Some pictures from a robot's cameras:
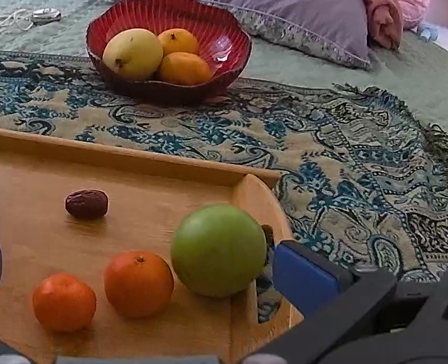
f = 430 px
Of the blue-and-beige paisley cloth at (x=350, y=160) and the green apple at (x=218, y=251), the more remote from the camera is the blue-and-beige paisley cloth.
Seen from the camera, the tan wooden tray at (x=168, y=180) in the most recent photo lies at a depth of 377 mm.
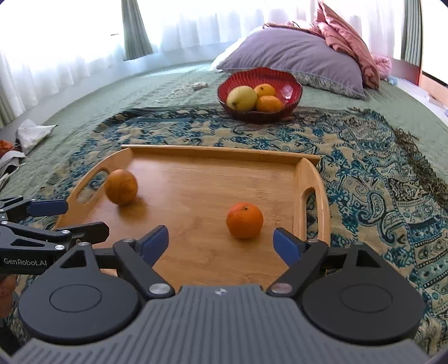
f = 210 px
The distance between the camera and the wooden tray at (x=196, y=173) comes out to 331 mm.
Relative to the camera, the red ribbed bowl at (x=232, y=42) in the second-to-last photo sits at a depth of 581 mm.
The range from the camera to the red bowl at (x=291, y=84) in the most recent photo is 495 mm.
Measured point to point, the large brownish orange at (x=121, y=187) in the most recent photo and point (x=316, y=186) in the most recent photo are 257 mm apart.
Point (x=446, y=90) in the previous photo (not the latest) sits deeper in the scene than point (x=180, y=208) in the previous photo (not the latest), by 452 mm.
